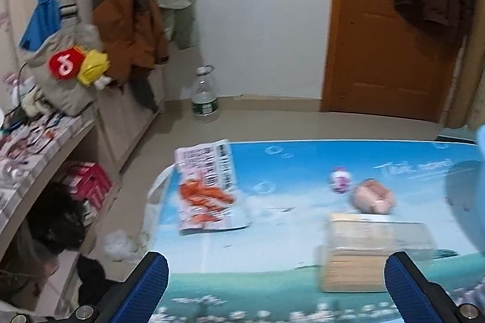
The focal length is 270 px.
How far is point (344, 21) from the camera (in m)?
1.290
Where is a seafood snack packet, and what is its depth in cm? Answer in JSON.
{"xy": [211, 203], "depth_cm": 27.9}
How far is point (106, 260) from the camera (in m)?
0.796
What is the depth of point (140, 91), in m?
1.109
